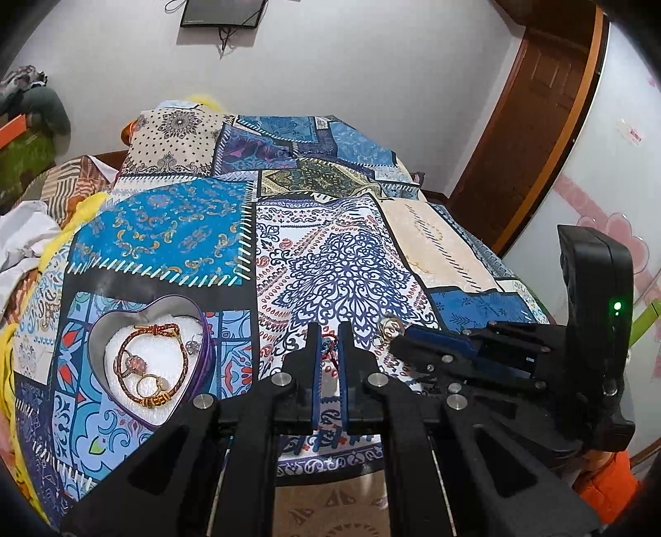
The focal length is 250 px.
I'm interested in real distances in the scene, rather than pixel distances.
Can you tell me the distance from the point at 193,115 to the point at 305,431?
64.9 cm

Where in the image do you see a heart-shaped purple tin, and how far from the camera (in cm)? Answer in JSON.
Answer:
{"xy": [122, 322], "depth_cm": 14.2}

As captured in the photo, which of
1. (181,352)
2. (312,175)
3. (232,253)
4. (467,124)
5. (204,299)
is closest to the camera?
(181,352)

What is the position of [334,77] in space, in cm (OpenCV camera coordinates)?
(1.4, -109.0, 117.2)

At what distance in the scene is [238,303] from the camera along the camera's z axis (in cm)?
21.8

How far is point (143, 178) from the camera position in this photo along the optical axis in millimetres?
398

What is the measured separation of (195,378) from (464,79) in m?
2.191

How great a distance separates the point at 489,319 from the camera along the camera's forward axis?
0.764 feet

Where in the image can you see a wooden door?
(537, 116)

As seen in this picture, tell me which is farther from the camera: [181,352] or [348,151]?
[348,151]

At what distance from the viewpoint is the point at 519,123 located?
4.246 feet

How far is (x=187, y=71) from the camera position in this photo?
0.859 m

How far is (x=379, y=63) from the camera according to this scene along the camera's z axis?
1.158 metres

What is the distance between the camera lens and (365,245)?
0.255 m

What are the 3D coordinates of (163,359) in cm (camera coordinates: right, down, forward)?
(-11.5, 6.4, 13.8)

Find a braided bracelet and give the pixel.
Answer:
(174, 364)

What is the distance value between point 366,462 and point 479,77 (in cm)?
231.7

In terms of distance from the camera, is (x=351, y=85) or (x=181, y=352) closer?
(x=181, y=352)

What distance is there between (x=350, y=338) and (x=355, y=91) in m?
1.604

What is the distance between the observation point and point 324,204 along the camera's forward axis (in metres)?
0.361

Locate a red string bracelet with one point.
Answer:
[329,351]
